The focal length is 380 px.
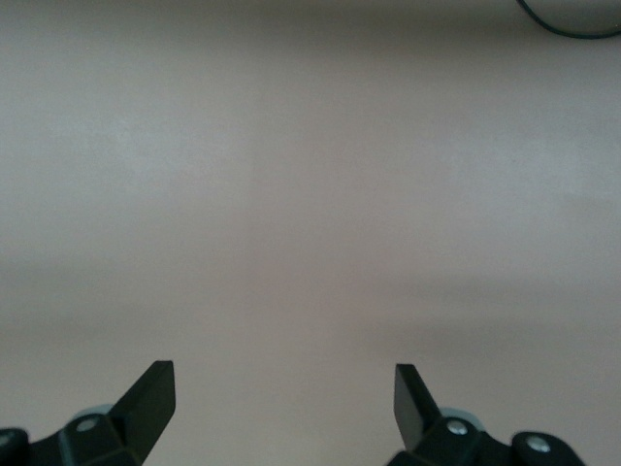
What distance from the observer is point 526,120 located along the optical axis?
541 mm

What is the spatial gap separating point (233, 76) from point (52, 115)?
0.269m

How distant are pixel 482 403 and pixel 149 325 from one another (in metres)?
0.528

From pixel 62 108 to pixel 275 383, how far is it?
1.689 ft

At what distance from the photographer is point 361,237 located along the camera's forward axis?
21.91 inches

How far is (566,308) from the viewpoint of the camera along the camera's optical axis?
567 millimetres

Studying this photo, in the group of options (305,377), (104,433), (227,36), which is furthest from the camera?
(305,377)

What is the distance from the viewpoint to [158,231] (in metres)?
0.555

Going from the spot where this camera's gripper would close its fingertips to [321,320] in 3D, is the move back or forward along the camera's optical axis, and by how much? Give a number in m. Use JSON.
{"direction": "forward", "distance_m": 0.404}

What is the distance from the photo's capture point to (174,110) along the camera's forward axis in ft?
1.769

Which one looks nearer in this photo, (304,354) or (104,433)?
(104,433)

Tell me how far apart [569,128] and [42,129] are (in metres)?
0.768

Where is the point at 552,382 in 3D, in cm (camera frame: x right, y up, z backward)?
(37.3, -23.1, -57.8)

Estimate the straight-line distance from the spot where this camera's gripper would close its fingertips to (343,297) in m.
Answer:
0.407

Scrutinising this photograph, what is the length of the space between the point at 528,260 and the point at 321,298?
1.036 ft

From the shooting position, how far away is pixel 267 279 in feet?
1.843

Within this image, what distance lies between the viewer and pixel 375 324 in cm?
56.9

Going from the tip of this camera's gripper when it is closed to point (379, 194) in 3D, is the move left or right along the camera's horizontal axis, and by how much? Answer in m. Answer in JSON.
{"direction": "right", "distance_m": 0.109}

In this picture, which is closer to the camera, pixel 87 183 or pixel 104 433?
pixel 104 433

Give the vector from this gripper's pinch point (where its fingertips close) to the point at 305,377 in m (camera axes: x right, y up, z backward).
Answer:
(-0.001, -0.160, -0.413)

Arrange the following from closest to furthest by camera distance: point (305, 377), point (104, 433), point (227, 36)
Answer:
point (104, 433), point (227, 36), point (305, 377)

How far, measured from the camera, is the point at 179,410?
22.92 inches

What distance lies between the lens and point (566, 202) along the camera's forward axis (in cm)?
55.2

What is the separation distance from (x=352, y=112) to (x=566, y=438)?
606 millimetres

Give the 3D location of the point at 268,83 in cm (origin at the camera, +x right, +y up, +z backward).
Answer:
(-6.4, 21.5, -53.6)

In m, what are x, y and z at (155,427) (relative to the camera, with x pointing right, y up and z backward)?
(-0.056, -0.069, -0.133)
